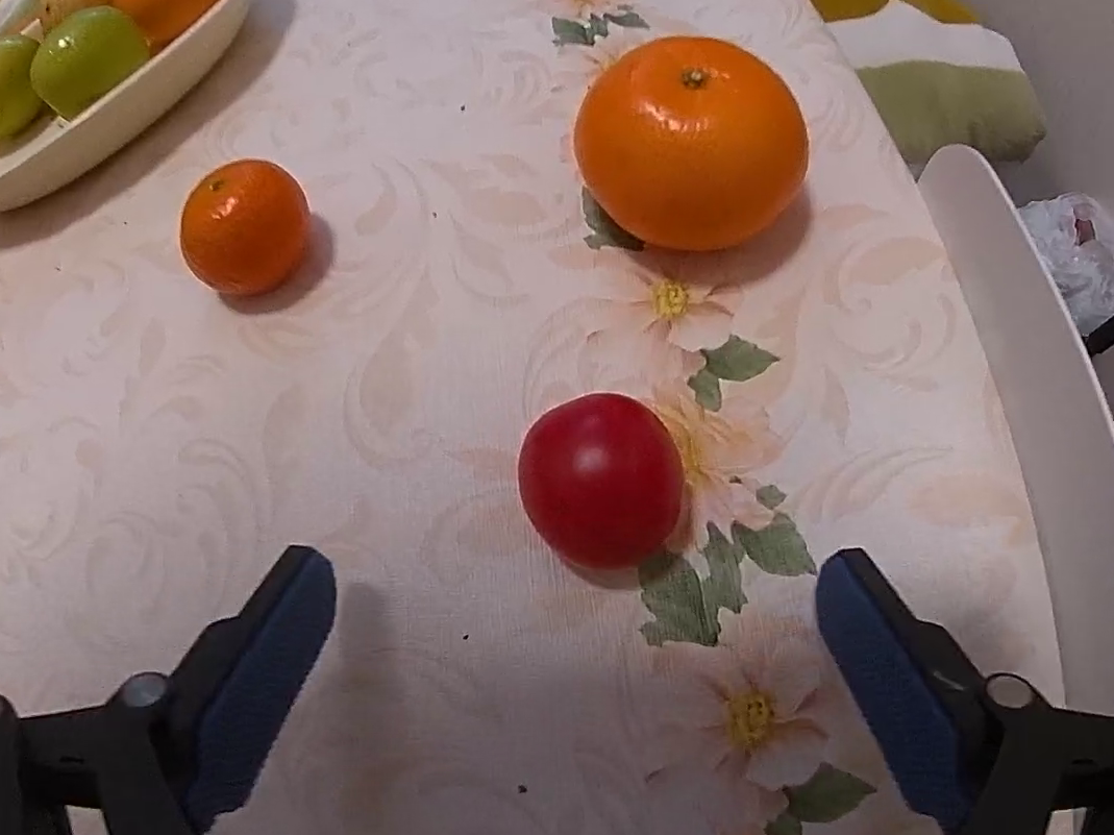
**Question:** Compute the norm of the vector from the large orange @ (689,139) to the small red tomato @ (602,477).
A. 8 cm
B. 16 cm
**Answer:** A

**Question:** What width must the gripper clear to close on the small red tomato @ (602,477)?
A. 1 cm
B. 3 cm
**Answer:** B

